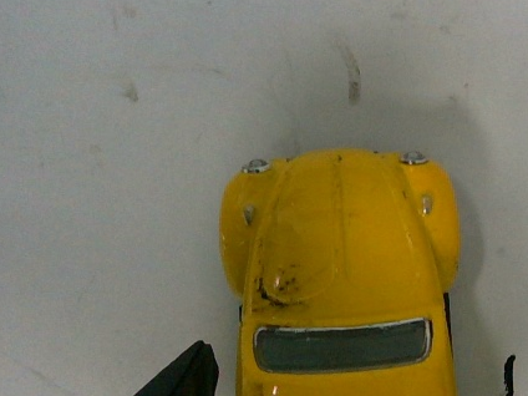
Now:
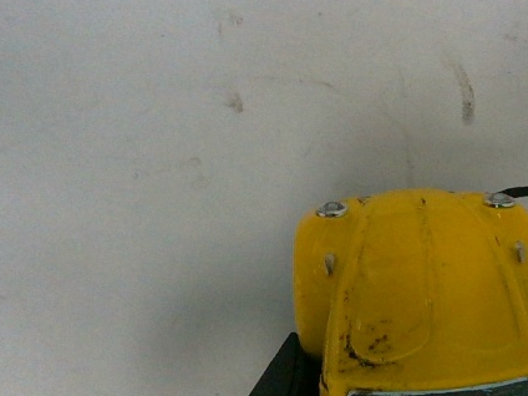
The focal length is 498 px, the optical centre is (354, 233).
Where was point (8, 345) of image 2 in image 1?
out of view
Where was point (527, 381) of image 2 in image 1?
on the gripper
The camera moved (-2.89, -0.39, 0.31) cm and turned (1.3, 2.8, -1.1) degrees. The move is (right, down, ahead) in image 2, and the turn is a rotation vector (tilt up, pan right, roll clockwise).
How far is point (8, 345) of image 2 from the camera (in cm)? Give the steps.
In image 1: out of view, so can't triangulate
Estimated depth ≈ 10.1 cm
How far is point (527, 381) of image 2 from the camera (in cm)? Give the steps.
In image 1: it moves with the camera, so can't triangulate
Estimated depth ≈ 7.6 cm
